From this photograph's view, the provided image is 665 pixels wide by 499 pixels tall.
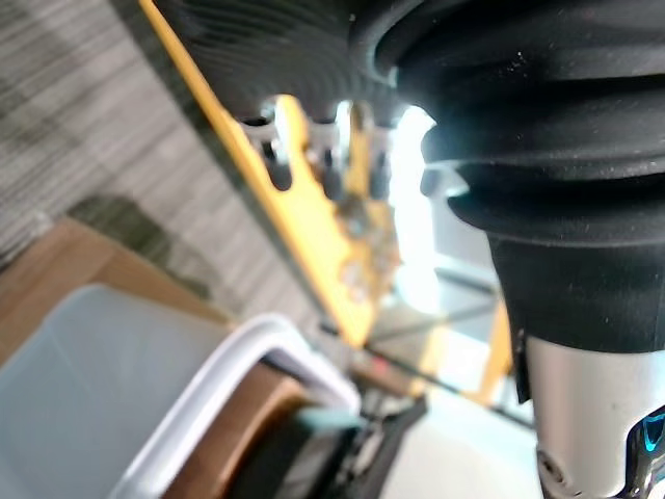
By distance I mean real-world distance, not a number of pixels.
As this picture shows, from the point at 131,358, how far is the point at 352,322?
771 mm

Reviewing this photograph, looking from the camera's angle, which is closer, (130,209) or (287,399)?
(287,399)

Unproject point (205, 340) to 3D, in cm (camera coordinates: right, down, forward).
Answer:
(-12.8, 7.4, 29.2)

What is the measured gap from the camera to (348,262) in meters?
0.880

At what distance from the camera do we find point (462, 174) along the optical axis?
0.072 metres

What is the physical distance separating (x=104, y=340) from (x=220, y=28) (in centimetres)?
36.8

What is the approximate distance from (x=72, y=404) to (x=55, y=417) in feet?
0.057

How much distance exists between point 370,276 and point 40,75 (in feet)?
2.747

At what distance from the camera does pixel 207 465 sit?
260 millimetres

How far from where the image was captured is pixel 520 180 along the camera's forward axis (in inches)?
2.38

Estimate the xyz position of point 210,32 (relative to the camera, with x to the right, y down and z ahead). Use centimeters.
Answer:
(-2.9, -5.0, 6.8)

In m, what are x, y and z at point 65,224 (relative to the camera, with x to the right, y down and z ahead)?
(-0.416, -0.056, 0.469)

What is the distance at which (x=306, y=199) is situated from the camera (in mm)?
661

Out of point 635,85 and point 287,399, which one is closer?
point 635,85

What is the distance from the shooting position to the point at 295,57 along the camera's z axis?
7.4 cm

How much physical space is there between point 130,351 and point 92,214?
332mm

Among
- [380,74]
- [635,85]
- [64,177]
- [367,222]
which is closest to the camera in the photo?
[635,85]

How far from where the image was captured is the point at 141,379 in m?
0.286

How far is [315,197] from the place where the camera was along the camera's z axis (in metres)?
0.683

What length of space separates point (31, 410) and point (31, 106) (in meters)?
0.393

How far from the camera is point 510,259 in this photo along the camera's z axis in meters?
0.077

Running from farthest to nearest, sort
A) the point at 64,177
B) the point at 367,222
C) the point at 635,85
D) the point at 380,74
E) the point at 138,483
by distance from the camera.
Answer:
the point at 367,222, the point at 64,177, the point at 138,483, the point at 380,74, the point at 635,85

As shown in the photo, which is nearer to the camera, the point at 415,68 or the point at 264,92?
the point at 415,68
